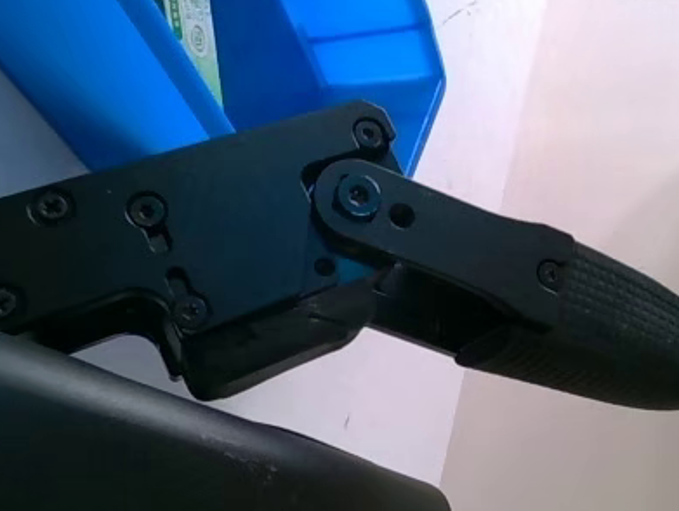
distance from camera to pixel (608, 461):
45.4 cm
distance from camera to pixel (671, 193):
53.5 cm
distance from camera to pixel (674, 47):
59.1 cm
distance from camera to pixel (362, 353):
39.9 cm
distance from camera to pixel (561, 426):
48.0 cm
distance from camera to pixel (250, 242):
8.2 cm
